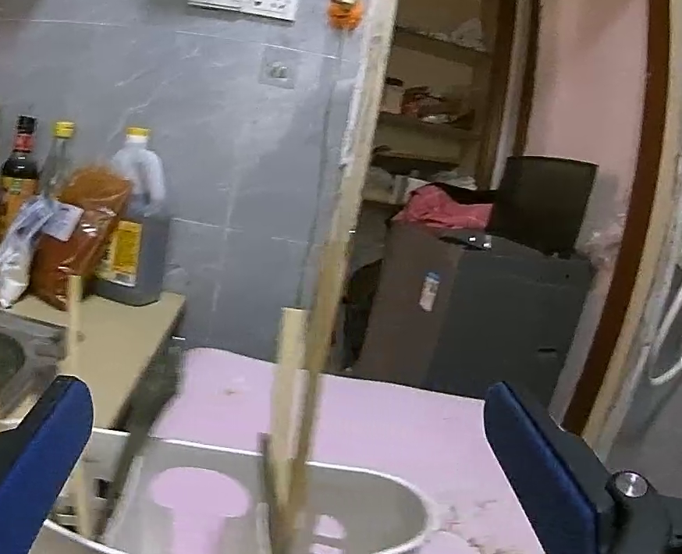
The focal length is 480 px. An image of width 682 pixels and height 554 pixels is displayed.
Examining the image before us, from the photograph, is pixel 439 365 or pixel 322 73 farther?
pixel 439 365

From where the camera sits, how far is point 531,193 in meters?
1.525

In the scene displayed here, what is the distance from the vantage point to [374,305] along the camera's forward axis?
170.9cm

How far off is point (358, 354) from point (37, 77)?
141.3 cm

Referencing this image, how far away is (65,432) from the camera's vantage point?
89 mm

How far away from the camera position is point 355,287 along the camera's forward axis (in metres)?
1.868

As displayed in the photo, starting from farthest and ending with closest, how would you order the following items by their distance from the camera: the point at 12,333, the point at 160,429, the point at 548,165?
the point at 548,165, the point at 12,333, the point at 160,429

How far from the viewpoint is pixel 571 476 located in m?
0.077

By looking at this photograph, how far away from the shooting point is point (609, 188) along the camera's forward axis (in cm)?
127.4

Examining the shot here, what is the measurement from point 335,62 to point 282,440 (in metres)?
0.647

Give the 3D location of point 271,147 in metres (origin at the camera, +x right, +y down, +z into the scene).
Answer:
(-0.106, -0.200, 0.719)

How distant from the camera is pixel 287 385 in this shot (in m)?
0.211

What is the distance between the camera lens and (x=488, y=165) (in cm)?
199.4

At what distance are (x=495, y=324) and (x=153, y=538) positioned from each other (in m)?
1.179

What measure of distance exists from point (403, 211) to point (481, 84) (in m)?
0.741

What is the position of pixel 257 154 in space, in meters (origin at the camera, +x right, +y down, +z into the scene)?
(-0.128, -0.189, 0.718)

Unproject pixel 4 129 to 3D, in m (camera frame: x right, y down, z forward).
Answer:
(-0.563, -0.245, 0.634)

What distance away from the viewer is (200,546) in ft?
0.890

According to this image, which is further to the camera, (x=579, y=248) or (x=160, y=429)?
(x=579, y=248)

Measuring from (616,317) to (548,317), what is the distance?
0.321m

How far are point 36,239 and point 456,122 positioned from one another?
188.9 cm

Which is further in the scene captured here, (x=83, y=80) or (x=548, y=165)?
(x=548, y=165)

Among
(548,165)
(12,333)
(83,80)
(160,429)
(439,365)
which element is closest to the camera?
(160,429)
